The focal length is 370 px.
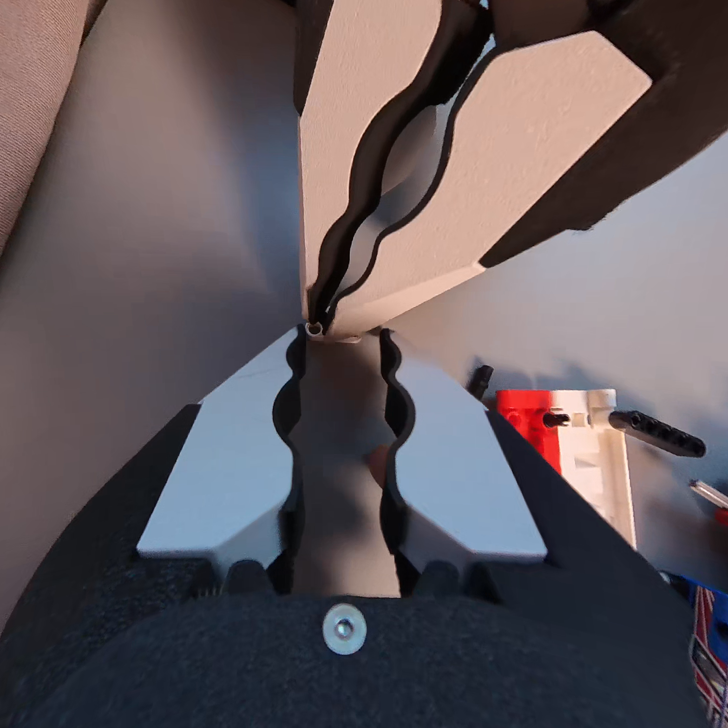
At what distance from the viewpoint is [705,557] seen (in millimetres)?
161

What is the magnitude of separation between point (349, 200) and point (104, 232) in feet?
0.383

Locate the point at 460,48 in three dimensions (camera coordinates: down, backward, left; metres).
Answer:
(-0.070, -0.084, -0.021)

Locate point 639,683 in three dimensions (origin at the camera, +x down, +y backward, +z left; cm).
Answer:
(4.1, -5.0, -3.5)

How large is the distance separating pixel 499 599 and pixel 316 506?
0.099 m

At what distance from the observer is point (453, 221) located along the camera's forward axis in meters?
0.088

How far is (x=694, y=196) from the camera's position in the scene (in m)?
0.185

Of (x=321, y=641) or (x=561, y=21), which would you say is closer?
(x=321, y=641)

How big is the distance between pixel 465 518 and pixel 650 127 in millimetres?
75

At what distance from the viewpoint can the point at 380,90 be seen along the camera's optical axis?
0.276 feet

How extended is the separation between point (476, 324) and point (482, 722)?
13.9 centimetres

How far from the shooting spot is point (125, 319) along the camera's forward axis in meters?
0.147

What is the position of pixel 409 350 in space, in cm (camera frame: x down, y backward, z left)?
(-0.4, -11.9, -1.4)

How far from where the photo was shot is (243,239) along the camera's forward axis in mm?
157

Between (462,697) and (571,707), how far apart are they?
0.012 meters

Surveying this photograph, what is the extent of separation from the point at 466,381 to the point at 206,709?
137 mm

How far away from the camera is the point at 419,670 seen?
0.046 m

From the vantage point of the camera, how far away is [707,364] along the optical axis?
174mm

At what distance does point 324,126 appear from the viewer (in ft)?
0.305
